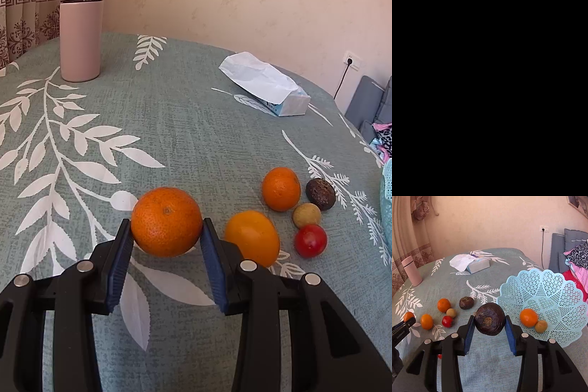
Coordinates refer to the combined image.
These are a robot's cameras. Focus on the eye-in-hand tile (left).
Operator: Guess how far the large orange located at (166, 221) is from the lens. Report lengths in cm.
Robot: 10.3 cm, roughly.
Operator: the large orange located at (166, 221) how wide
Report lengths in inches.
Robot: My estimate is 1.4 in.
